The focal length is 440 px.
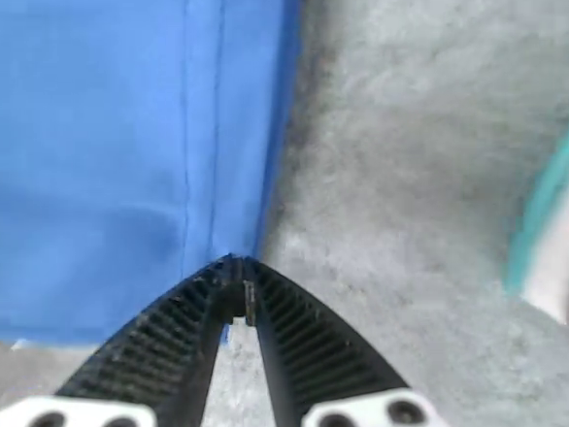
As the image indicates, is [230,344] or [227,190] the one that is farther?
[230,344]

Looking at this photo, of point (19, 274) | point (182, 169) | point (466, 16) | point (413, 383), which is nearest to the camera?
point (466, 16)

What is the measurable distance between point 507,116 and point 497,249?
0.04 metres

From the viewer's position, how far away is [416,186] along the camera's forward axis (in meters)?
0.13

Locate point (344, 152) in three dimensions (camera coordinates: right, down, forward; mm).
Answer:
(17, -17, 124)

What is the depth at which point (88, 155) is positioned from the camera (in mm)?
127

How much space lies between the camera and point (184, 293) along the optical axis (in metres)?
0.11

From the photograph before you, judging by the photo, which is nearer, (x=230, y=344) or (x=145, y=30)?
(x=145, y=30)

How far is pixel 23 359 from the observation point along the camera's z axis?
17.0cm

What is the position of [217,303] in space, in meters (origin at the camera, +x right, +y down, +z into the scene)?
(-0.017, 0.023, 0.113)

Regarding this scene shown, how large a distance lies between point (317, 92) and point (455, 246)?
65 mm

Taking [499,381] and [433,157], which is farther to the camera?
[499,381]

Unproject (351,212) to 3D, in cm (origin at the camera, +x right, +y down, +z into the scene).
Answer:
(2.0, 0.0, 13.4)

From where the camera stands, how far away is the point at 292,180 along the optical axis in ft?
0.42

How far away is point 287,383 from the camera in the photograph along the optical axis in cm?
8.8

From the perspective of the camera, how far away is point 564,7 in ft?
0.34

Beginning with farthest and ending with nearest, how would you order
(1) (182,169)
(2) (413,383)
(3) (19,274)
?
(2) (413,383) > (3) (19,274) > (1) (182,169)

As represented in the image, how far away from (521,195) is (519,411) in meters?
0.10

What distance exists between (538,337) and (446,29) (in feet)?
0.37

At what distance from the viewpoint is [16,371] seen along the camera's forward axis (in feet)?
0.57

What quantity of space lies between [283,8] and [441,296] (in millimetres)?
102

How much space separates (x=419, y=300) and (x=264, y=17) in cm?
10.1

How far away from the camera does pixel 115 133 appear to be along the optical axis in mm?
123
